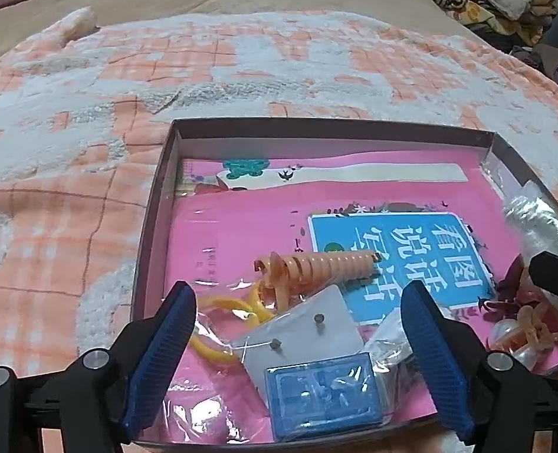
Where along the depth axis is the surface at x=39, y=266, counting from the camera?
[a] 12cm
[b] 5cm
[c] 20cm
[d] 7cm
c
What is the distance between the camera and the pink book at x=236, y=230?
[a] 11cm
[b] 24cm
b
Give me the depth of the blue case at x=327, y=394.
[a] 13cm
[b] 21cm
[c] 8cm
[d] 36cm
a
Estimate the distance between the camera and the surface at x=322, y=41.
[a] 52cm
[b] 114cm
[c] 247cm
a
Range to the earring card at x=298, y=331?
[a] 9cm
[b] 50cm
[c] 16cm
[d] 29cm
c
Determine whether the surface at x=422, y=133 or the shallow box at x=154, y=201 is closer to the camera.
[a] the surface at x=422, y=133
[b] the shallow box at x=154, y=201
b
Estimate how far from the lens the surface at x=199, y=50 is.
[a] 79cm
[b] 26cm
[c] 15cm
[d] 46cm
d
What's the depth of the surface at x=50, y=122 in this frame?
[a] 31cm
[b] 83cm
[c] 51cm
a
